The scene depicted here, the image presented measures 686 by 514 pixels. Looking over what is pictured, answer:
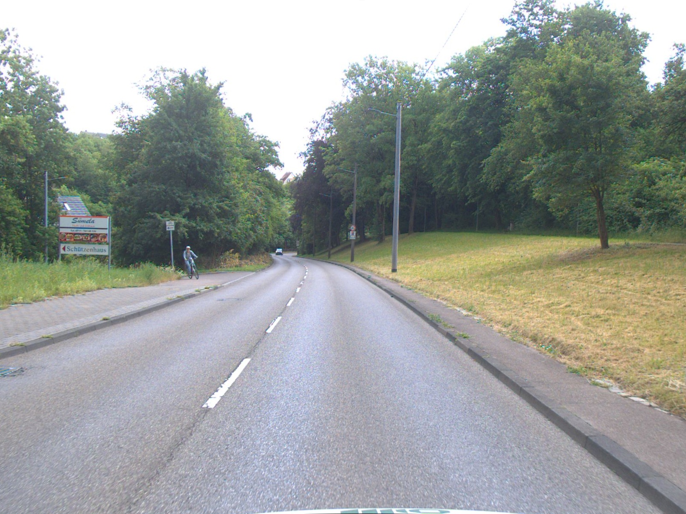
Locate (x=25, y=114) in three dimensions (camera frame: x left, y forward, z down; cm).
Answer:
(2689, 5928, -1157)

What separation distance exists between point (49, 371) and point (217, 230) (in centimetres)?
3590

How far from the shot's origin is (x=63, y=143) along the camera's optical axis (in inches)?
2394

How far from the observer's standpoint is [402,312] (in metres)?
17.1

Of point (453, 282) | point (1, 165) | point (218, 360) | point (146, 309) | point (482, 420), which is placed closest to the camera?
point (482, 420)

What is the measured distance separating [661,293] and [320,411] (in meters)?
11.0

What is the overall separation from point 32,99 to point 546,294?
184ft

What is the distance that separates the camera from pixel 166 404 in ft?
22.8

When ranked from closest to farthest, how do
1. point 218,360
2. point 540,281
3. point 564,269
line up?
point 218,360, point 540,281, point 564,269

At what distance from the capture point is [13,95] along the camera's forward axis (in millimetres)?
57720

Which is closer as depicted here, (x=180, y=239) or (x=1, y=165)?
(x=180, y=239)

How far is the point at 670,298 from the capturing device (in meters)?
14.1

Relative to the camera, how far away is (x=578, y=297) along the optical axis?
52.9 feet

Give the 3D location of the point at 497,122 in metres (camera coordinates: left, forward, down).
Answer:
(-14.71, 65.30, -12.15)

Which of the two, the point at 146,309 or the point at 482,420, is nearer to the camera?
the point at 482,420

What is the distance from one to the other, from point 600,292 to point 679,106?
13181 millimetres

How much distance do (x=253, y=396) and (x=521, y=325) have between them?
6.59 m

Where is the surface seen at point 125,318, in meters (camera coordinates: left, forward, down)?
(4.69, 15.04, 1.26)

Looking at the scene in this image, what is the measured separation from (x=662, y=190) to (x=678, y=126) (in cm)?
1339

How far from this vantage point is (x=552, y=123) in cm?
2905

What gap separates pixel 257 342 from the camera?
37.6 feet

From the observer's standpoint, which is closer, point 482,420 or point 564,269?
point 482,420

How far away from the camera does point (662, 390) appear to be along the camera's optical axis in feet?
23.1
